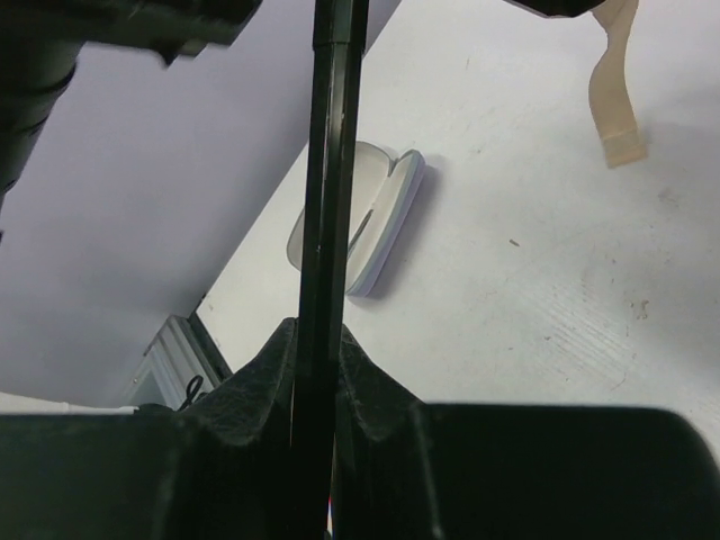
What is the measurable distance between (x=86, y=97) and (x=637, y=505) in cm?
70.6

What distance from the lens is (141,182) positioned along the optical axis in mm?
683

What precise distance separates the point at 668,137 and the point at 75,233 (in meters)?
0.708

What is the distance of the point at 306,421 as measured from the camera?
0.098 meters

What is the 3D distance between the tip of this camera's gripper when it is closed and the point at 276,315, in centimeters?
52.5

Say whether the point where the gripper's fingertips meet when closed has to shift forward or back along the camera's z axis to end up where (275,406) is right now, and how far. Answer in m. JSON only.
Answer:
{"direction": "back", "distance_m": 0.067}

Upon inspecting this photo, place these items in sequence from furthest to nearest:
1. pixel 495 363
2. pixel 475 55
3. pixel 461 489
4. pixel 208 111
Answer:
1. pixel 208 111
2. pixel 475 55
3. pixel 495 363
4. pixel 461 489

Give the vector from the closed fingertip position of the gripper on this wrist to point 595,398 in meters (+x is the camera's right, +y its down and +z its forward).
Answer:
(0.200, 0.084, 0.251)

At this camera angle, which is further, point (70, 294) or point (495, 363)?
point (70, 294)

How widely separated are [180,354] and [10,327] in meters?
0.246

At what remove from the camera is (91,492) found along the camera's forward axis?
0.094 ft

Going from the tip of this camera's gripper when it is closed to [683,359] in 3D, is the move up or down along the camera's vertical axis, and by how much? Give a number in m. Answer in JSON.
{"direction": "down", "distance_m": 0.048}

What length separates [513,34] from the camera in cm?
58.1

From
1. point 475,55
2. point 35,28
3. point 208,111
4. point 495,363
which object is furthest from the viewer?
point 208,111

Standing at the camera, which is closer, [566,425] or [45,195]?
[566,425]

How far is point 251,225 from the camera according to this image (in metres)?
0.828

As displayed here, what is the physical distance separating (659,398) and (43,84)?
426mm

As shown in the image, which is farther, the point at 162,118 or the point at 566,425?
the point at 162,118

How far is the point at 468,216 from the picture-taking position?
1.743 ft

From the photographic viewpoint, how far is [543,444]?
1.30 inches

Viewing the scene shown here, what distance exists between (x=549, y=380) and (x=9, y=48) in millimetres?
423

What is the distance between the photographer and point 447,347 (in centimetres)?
49.4

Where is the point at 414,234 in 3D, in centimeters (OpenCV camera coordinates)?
(6.1, -4.1, 56.7)

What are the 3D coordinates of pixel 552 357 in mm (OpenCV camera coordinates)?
(164, 75, 430)

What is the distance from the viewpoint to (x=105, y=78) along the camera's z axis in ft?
1.940

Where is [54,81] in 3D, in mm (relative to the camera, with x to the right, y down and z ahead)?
(-109, -67, 165)
